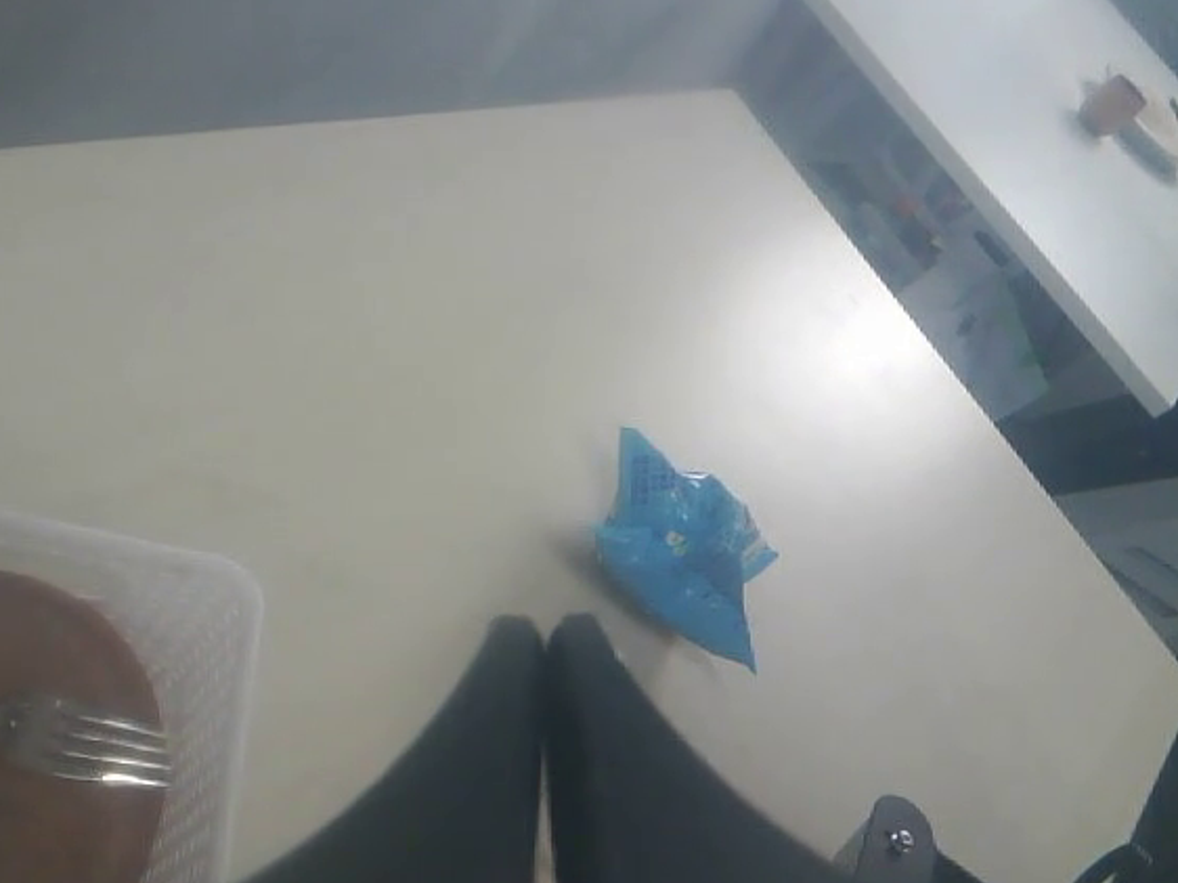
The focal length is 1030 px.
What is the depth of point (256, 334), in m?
0.55
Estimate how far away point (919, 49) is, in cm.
136.4
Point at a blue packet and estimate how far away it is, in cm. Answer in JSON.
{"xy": [680, 544], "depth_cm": 54.7}
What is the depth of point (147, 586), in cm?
37.7
